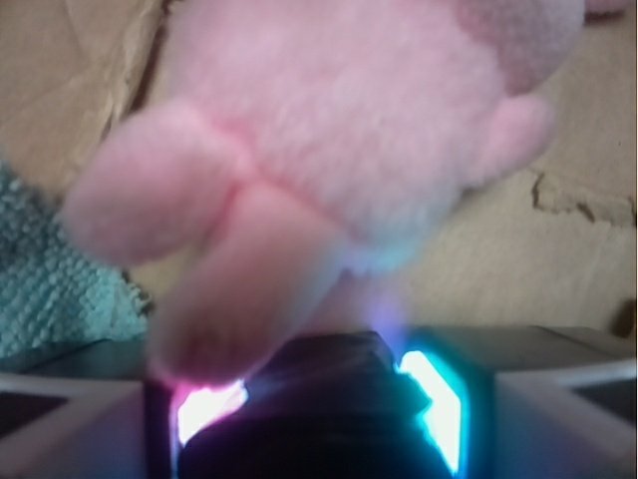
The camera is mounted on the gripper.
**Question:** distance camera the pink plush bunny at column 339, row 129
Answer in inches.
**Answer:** I'd say 1.6 in.

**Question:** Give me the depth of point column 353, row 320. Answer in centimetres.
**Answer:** It's roughly 6.4 cm from the lens.

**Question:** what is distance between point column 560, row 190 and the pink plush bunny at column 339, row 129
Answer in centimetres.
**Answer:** roughly 4.9 cm

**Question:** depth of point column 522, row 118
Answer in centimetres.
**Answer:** Estimated at 4.4 cm.

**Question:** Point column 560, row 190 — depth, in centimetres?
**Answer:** Close to 6.0 cm.

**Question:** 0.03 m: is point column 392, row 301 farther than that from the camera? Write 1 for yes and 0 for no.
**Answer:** 1

